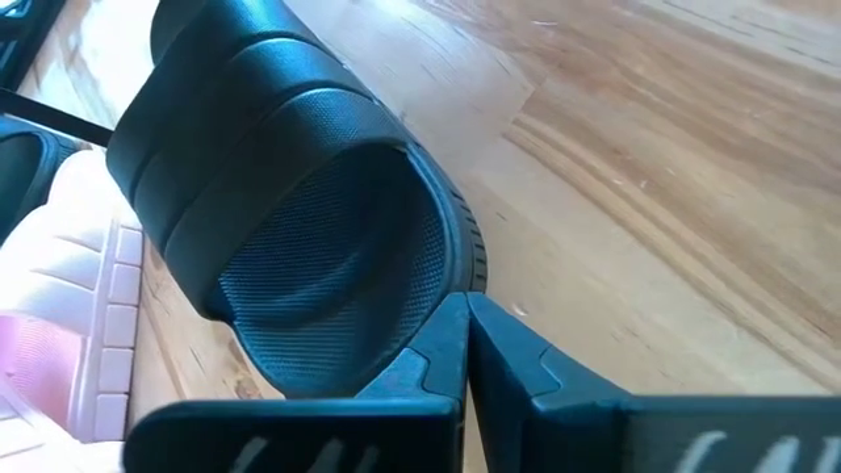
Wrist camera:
Where is the pink slide left-right relative to the gripper fingers, and how far (cm)? Count right as positive.
-21.2
If the gripper moves 20 cm in the direction it points, is it still short of the pink slide, or not? Write 1 for yes and 0 for no.
0
